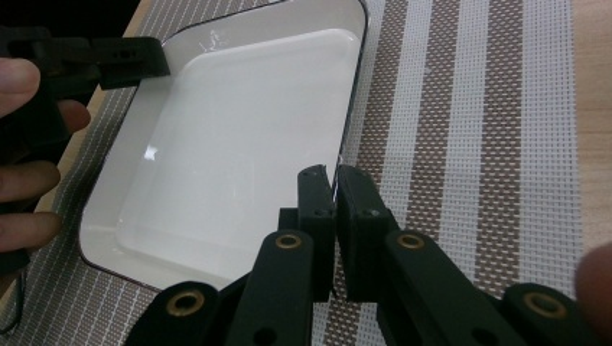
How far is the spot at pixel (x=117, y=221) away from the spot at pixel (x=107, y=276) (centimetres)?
3.1 cm
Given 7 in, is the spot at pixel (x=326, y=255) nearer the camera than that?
yes
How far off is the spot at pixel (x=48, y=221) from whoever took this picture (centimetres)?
15.9 cm
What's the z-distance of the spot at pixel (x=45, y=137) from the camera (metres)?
0.149 m
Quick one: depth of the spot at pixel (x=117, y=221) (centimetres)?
18.1 cm
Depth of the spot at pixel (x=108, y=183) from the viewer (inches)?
7.0 in
